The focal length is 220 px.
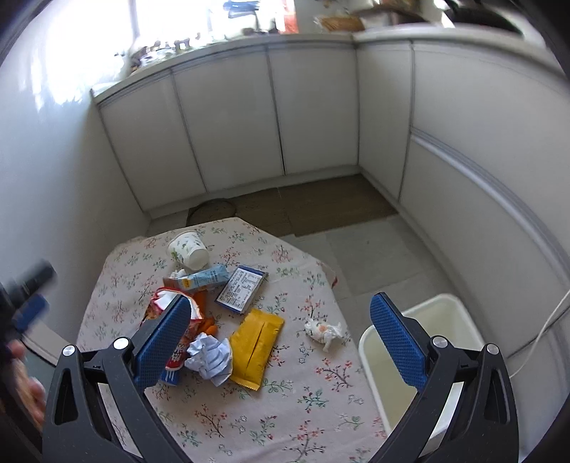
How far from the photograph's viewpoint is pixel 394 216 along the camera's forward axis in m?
0.877

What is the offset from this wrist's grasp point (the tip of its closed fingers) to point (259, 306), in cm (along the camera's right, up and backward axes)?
(-3.8, -8.8, -24.2)

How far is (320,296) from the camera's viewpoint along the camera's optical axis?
37.4cm

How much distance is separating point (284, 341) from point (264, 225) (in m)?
0.652

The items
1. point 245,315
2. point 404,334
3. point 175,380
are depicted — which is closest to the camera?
point 404,334

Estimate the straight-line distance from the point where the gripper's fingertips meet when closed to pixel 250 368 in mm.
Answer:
224

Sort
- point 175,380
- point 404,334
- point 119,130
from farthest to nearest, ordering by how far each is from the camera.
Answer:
point 119,130, point 175,380, point 404,334

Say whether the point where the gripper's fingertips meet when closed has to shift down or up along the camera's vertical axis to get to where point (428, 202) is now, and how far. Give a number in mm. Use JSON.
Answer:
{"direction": "up", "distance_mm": 150}

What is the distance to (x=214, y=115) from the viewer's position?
80.4 cm

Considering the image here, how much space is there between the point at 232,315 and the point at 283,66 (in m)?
0.915

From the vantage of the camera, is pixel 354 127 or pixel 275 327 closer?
pixel 275 327

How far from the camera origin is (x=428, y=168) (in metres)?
0.570

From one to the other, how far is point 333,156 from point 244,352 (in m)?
1.000

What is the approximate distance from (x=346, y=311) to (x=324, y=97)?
874 millimetres

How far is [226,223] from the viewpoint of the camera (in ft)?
1.790

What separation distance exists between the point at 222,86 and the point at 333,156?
637 millimetres

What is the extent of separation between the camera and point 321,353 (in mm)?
297

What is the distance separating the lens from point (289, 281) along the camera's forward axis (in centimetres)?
40.5

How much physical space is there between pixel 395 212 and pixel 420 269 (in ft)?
1.060

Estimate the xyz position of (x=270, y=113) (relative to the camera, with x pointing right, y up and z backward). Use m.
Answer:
(-0.047, 0.531, -0.851)

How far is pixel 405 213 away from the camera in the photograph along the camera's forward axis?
2.711ft

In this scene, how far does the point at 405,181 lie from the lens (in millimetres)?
727

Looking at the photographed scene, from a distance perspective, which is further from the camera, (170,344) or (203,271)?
(203,271)

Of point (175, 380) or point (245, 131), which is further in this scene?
point (245, 131)

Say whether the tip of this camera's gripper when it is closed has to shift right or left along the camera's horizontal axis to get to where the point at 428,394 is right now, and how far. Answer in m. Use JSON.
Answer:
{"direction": "right", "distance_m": 0.041}

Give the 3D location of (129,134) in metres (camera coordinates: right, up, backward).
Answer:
(-0.697, 0.464, -0.752)

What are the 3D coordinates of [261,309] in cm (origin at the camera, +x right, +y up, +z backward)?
(-3.4, -12.9, -36.7)
